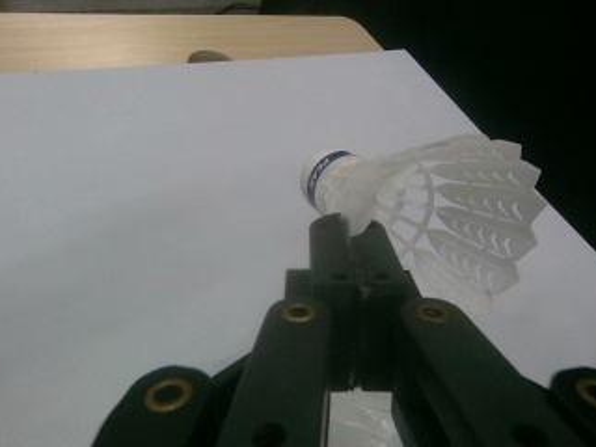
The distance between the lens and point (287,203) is 30.3 centimeters.
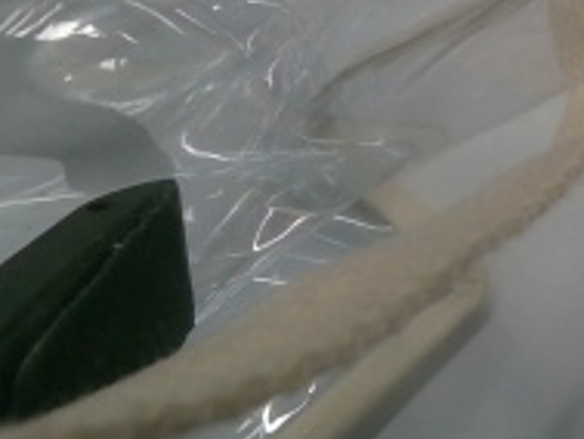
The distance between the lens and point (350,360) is 15.9 centimeters.
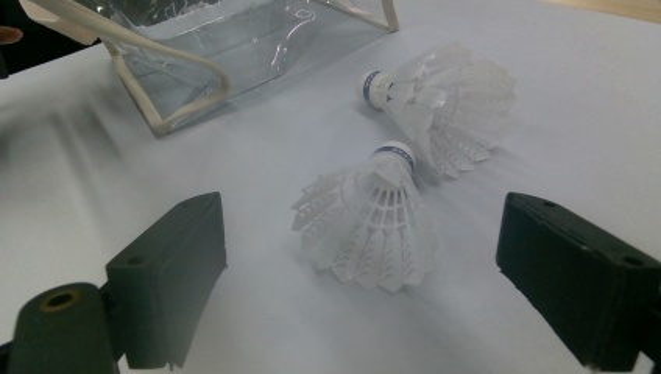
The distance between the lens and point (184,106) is 27.2 centimeters.
